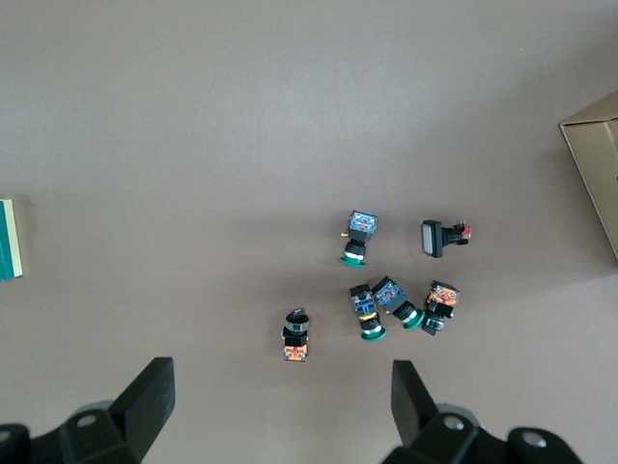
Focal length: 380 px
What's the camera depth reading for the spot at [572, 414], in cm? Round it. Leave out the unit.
60
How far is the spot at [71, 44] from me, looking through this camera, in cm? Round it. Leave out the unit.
51
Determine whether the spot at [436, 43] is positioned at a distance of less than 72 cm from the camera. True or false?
true
